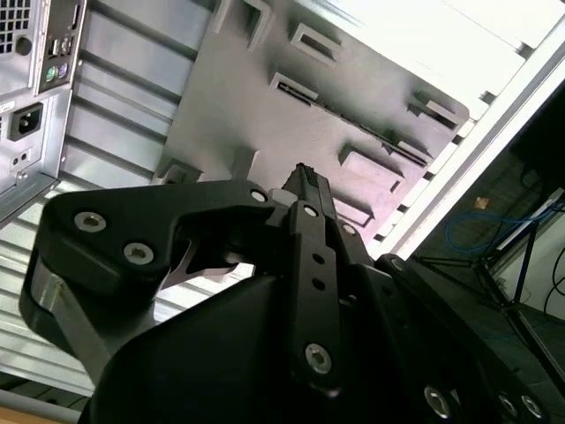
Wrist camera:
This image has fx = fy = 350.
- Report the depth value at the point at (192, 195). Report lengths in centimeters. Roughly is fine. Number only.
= 10
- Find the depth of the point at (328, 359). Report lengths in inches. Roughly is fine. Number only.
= 3
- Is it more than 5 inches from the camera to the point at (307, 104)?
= yes
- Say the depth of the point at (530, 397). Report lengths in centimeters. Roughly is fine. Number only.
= 8
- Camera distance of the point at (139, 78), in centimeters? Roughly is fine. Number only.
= 29
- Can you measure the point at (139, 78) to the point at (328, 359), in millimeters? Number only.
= 290
